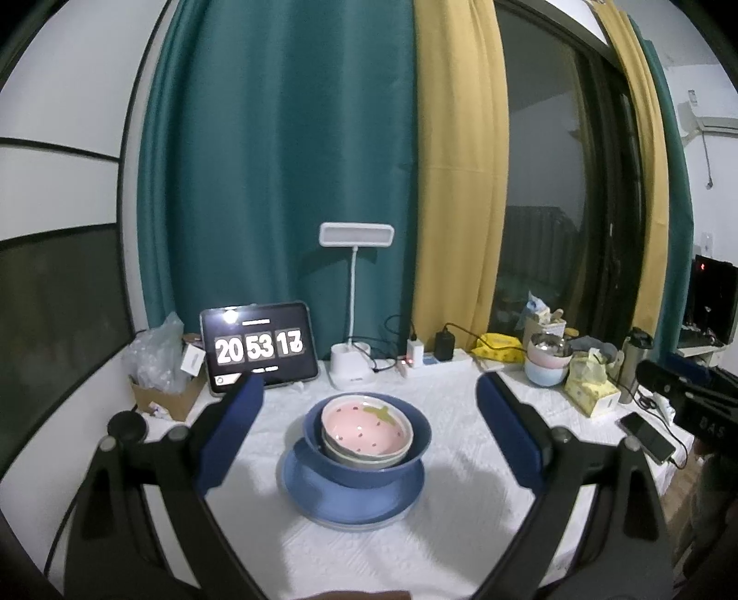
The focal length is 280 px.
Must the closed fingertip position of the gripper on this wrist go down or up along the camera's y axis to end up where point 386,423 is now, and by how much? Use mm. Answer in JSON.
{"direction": "down", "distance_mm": 146}

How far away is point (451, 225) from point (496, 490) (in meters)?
0.531

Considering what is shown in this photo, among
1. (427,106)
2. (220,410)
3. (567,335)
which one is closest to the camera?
(220,410)

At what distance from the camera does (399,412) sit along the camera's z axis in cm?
37.9

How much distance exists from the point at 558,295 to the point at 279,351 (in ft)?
4.565

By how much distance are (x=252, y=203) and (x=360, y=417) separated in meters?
0.485

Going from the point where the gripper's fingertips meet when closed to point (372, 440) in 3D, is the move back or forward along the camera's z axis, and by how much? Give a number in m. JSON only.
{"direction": "forward", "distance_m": 0.245}

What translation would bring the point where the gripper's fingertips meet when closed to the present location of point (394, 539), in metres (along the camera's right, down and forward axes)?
(0.033, 0.259, 0.120)

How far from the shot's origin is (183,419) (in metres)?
0.413

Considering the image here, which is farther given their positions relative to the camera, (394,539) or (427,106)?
(427,106)

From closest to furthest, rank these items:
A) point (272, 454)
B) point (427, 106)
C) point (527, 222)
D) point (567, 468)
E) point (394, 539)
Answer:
1. point (567, 468)
2. point (394, 539)
3. point (272, 454)
4. point (427, 106)
5. point (527, 222)

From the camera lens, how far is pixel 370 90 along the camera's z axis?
53.1 cm

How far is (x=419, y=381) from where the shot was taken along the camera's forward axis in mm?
636

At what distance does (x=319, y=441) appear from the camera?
32.0 centimetres

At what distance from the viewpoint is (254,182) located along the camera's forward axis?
553mm

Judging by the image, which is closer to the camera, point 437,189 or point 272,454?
point 272,454

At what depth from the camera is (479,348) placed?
677 mm

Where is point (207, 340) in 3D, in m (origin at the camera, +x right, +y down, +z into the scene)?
(-0.329, 0.087, 0.515)

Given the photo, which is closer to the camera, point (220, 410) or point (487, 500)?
point (220, 410)

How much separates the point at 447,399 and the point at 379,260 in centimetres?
35.0

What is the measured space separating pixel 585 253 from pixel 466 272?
1.033 metres

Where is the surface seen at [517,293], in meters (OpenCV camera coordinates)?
(0.624, -0.019, 1.062)

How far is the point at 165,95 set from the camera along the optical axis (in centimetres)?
39.7

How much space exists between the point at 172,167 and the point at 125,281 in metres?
0.274

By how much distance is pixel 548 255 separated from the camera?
3.812 feet

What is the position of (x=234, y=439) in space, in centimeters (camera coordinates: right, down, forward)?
(-4.6, 4.8, 8.1)

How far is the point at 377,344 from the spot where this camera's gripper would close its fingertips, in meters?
0.595
